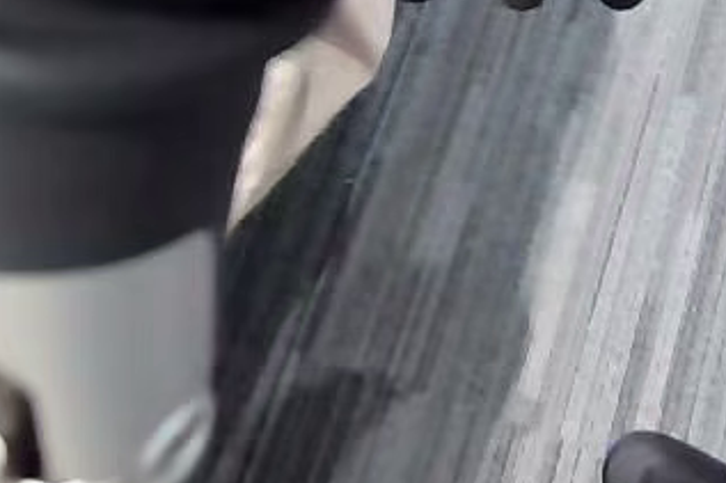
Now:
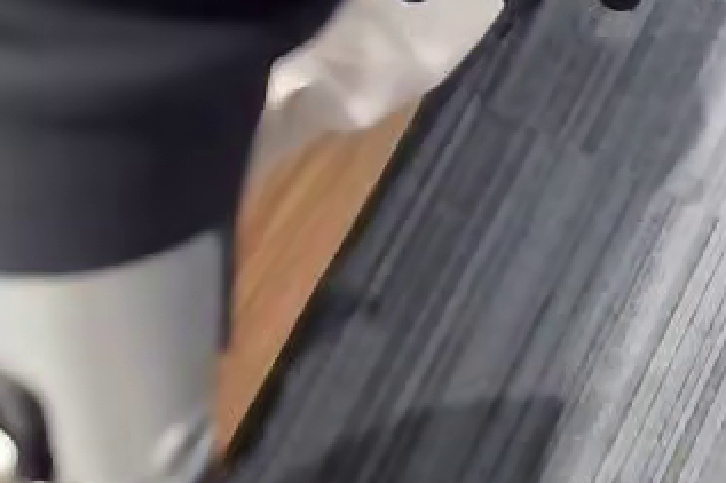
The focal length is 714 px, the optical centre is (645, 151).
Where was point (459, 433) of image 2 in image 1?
out of view
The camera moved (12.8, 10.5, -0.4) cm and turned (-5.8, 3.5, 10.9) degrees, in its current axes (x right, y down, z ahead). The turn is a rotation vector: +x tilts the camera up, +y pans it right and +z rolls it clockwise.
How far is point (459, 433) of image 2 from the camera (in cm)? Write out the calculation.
In image 1: out of view, so can't triangulate
Depth by eye ≈ 54.2 cm
